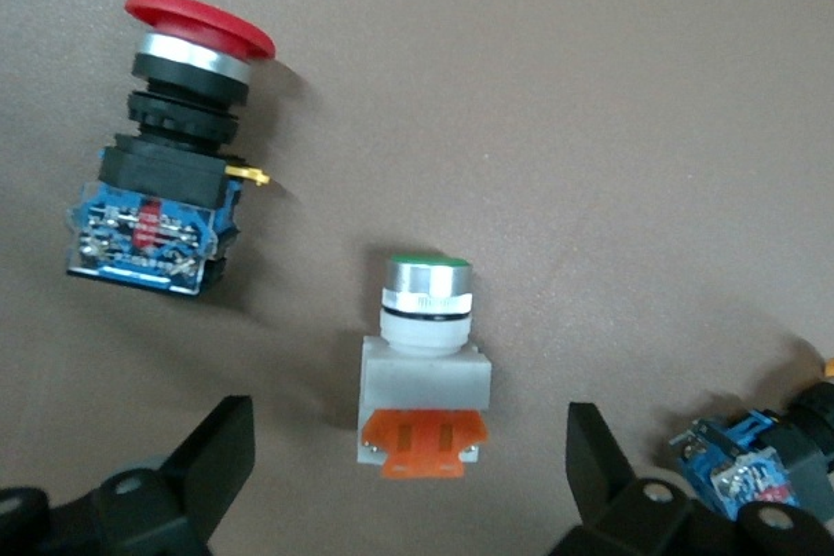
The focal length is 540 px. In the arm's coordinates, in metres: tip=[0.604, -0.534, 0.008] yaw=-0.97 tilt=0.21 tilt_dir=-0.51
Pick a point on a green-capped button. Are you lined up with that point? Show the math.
Green-capped button: at (424, 357)
Spot straight below the gripper: (411, 433)
Error right in the picture ≈ 0.003 m
Error up in the picture ≈ 0.027 m
Picture right, in the arm's axes = (cos(yaw), sin(yaw)) = (cos(-0.97), sin(-0.97)) = (0.565, -0.825)
Picture up, in the arm's axes = (-sin(yaw), cos(yaw)) = (0.825, 0.565)
Move = error right × picture right + error up × picture up = 0.003 × (0.565, -0.825) + 0.027 × (0.825, 0.565) = (0.024, 0.013) m
New position = tip + move = (0.604, -0.534) + (0.024, 0.013) = (0.628, -0.521) m
Length of the move = √(0.024² + 0.013²) = 0.027 m
Lined up (within 0.02 m)? 0.027 ≥ 0.02, so no
